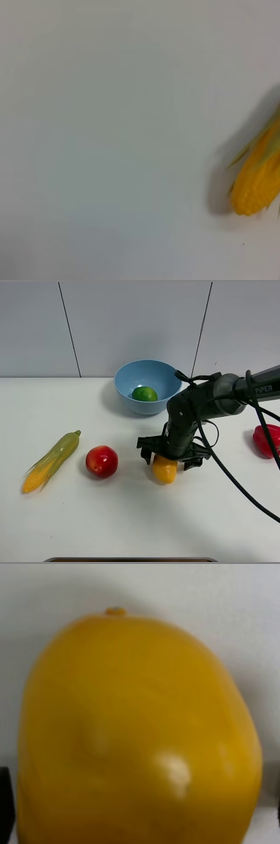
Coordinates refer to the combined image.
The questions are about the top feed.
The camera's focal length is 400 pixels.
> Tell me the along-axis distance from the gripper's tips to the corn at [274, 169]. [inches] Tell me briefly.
It's 8.6 inches.
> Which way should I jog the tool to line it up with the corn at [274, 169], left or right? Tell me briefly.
Right, judging by the image.
